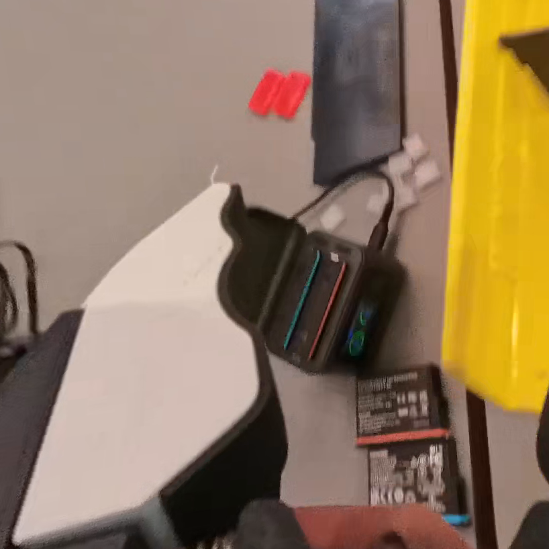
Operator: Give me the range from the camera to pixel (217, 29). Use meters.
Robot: 0.509
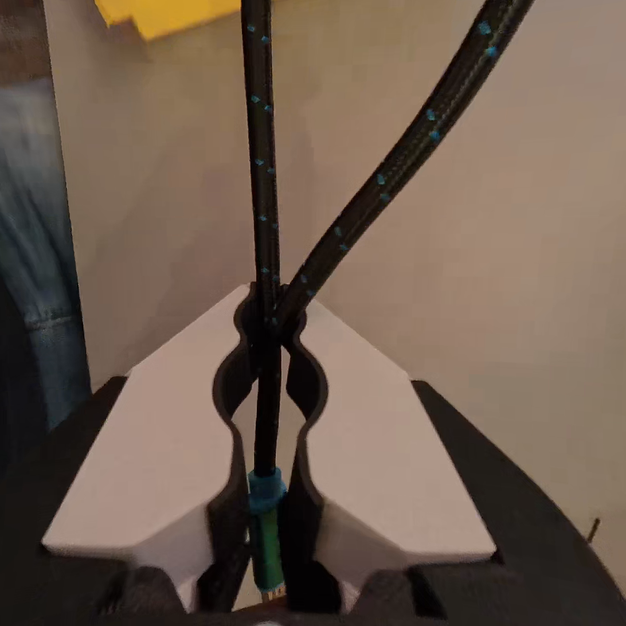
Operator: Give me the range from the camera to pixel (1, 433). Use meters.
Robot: 0.288
